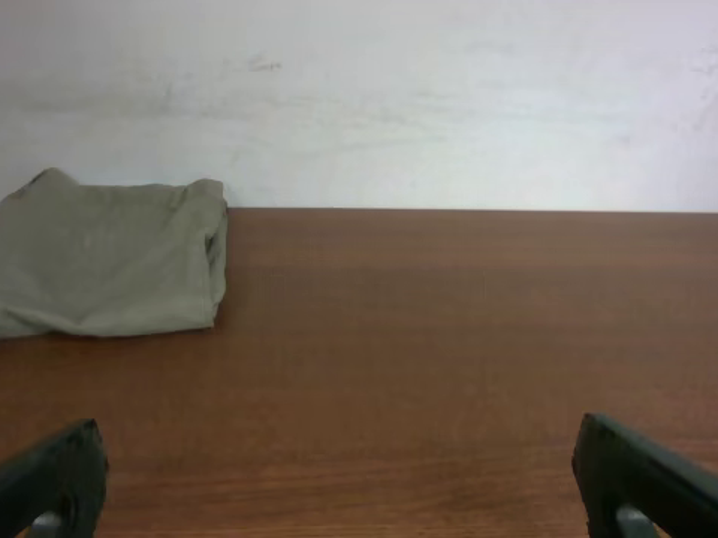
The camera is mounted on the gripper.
What's the camera's distance to the point at (162, 175)?
[A] 59.5 centimetres
[B] 97.0 centimetres
[C] 36.5 centimetres
[D] 22.4 centimetres
Answer:
[A]
Tell me the distance from the camera to the point at (470, 124).
[A] 84.5 centimetres
[B] 60.1 centimetres
[C] 42.8 centimetres
Answer:
[B]
What's nearer the camera in this picture, the point at (503, 169) or the point at (476, 269)?
[A] the point at (503, 169)
[B] the point at (476, 269)
Answer:
[B]
